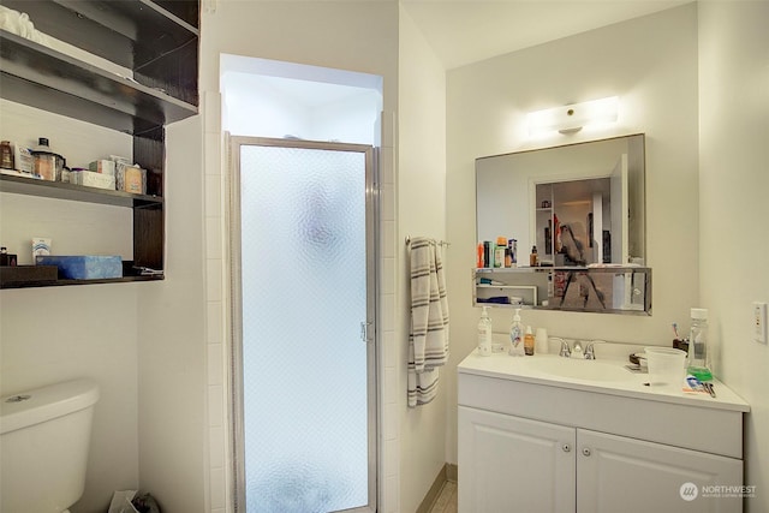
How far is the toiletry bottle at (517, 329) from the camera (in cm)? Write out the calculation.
Endpoints: (516, 308), (516, 355)
True span: about 24.2 cm
Apparent span = 355 - 308 = 47 px
Focal length: about 340 px
Distance = focal length * true span / apparent span = 340 * 24.2 / 47 = 175.1 cm
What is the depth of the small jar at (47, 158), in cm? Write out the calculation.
Endpoints: (47, 138), (47, 180)
True span: about 13.8 cm
Apparent span = 180 - 138 = 42 px
Distance = focal length * true span / apparent span = 340 * 13.8 / 42 = 111.7 cm
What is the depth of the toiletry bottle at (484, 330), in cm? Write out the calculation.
Endpoints: (484, 305), (484, 355)
True span: about 25.3 cm
Apparent span = 355 - 305 = 50 px
Distance = focal length * true span / apparent span = 340 * 25.3 / 50 = 172.0 cm
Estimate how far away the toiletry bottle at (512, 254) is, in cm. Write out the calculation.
Endpoints: (512, 238), (512, 266)
True span: about 15.5 cm
Apparent span = 266 - 238 = 28 px
Distance = focal length * true span / apparent span = 340 * 15.5 / 28 = 188.2 cm
